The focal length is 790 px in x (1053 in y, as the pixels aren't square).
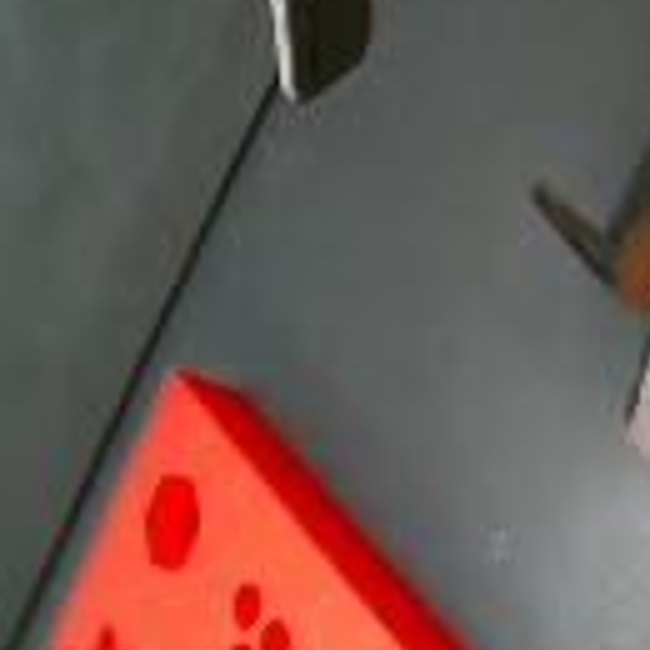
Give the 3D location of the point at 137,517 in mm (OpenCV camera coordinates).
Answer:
(-93, 73, 403)

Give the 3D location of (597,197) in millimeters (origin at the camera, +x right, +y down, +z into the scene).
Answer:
(122, -43, 341)

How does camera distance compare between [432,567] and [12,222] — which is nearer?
[432,567]

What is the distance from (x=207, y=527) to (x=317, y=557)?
0.065 m

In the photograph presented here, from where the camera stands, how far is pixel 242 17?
17.76 inches

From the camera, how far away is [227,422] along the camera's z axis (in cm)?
39.3

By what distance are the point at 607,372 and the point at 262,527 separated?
0.528 ft

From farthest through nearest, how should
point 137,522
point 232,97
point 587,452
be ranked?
point 232,97 → point 137,522 → point 587,452

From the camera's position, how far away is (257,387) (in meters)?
0.437

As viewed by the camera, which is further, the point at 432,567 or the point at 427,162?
the point at 427,162

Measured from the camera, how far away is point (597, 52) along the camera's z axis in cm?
35.2

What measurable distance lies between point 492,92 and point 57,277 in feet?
0.853

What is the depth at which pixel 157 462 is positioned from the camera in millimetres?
401

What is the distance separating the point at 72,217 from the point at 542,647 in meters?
0.313

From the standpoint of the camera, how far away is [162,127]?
460 millimetres

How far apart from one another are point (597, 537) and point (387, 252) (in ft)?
0.499

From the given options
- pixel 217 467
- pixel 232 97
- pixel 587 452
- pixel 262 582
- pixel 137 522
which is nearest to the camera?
pixel 587 452

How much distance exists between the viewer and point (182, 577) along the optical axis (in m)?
0.379

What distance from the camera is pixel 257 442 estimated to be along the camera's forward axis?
397 mm

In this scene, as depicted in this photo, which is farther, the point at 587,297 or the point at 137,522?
the point at 137,522

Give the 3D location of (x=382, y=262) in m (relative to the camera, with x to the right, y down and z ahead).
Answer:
(0.030, -0.024, 0.403)

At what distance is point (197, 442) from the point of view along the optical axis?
38.7 cm

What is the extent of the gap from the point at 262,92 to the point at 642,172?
223 millimetres
